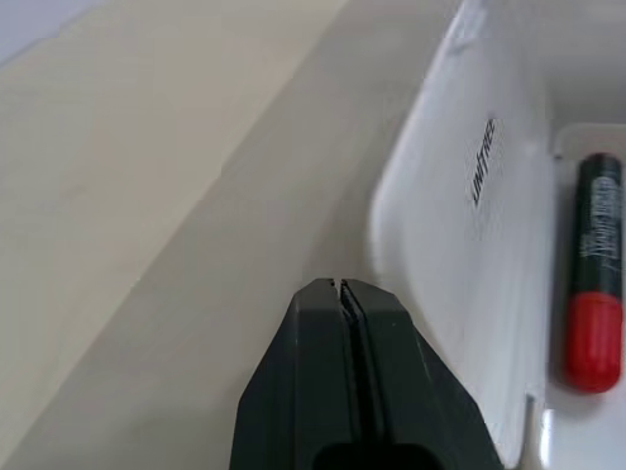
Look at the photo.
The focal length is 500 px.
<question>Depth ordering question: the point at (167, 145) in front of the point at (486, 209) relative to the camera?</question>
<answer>no</answer>
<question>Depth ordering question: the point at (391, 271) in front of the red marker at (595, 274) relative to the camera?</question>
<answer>yes</answer>
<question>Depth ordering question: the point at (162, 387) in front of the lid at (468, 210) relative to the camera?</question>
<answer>no</answer>
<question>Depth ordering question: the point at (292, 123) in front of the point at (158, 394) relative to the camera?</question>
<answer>no</answer>
